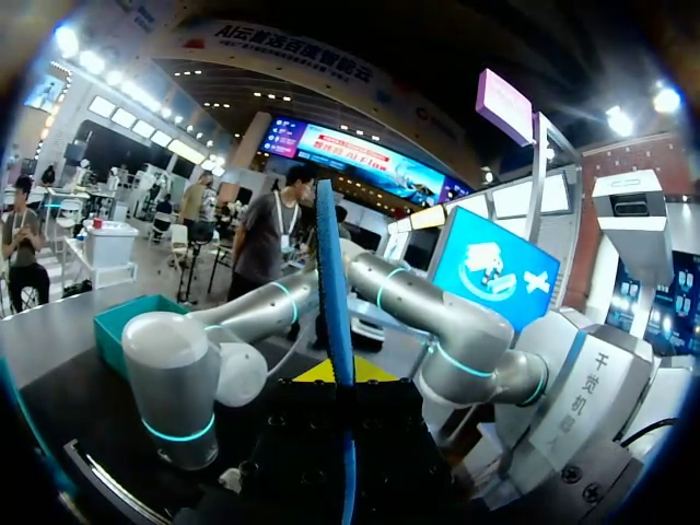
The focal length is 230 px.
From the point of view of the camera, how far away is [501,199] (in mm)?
3080

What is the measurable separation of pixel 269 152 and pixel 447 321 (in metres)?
7.48

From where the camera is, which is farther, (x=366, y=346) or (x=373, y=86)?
(x=373, y=86)

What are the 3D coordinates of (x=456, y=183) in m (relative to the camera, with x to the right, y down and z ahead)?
(3.255, -2.544, 6.098)

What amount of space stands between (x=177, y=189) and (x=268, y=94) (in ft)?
11.81

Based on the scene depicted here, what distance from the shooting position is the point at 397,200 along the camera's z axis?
265.18 inches

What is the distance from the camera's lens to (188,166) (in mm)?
5221

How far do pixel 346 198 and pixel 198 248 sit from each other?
16.635 feet

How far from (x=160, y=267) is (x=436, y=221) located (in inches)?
240.48

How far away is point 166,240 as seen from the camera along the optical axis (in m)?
3.72

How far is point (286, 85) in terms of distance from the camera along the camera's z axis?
4.41 meters

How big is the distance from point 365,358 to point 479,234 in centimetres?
221.6

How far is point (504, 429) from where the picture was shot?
36.5 cm

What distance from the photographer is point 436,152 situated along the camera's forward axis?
16.013 feet

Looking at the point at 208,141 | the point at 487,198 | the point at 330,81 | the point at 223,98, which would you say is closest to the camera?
the point at 487,198

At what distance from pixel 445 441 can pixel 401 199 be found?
634.5 cm

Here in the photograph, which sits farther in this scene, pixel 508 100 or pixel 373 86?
pixel 373 86

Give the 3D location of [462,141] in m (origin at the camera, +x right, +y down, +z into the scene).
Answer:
(2.904, -3.223, 4.762)

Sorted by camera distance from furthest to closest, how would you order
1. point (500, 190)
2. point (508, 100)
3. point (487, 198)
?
point (487, 198), point (500, 190), point (508, 100)

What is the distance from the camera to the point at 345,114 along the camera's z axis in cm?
523.8

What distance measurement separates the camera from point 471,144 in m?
4.78

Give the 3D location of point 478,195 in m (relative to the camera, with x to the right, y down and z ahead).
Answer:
(2.437, -1.359, 3.697)

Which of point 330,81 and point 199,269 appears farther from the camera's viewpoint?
point 330,81
